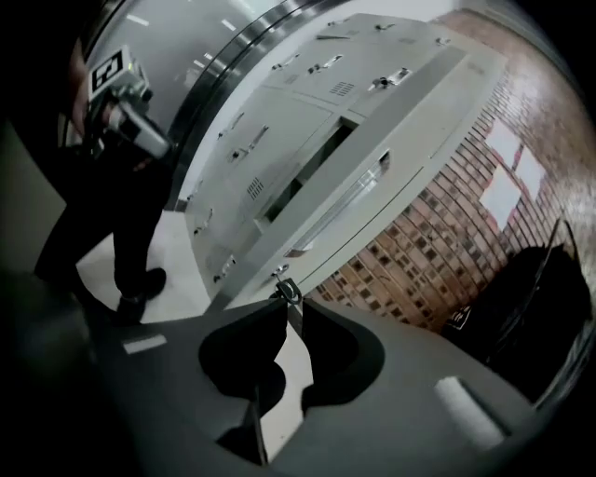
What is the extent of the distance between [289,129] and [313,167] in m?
0.16

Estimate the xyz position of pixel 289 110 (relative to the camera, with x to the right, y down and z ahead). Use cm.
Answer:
(-3.3, -46.1, 41.4)

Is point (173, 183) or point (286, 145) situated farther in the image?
point (173, 183)

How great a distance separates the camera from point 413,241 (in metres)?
0.56

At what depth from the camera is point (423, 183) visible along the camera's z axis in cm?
22.9

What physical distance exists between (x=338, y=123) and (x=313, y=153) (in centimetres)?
11.9

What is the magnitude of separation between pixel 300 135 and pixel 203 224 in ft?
2.14

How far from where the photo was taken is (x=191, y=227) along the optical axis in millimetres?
786

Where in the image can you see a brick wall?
(438, 243)

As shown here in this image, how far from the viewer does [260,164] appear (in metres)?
0.47

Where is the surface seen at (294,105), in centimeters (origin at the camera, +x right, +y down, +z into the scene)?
(-1.2, -47.4, 40.3)

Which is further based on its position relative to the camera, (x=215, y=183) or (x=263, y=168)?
(x=215, y=183)

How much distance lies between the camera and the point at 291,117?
0.41 meters

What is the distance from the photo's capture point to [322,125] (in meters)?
0.35

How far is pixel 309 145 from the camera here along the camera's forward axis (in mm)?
367

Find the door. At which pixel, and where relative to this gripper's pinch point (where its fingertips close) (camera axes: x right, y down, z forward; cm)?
(392, 177), offset (21.5, -18.2, 15.7)

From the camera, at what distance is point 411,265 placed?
558 mm

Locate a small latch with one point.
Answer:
(280, 271)

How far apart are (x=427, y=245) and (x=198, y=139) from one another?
4.318 ft

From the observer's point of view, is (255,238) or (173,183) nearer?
(255,238)
